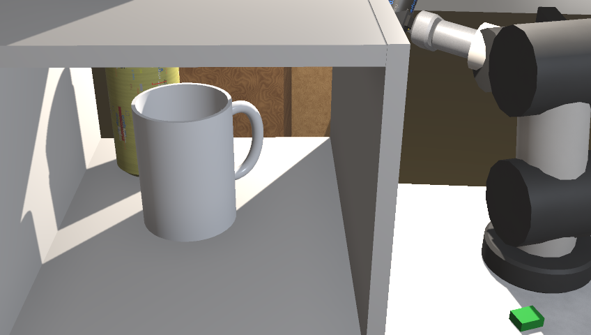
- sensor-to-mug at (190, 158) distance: 0.53 metres
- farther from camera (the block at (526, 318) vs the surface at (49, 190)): the block at (526, 318)
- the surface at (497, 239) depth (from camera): 0.90 metres
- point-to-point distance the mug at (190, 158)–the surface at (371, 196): 0.17 metres
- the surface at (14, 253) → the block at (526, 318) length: 0.56 metres
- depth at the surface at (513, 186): 0.84 metres
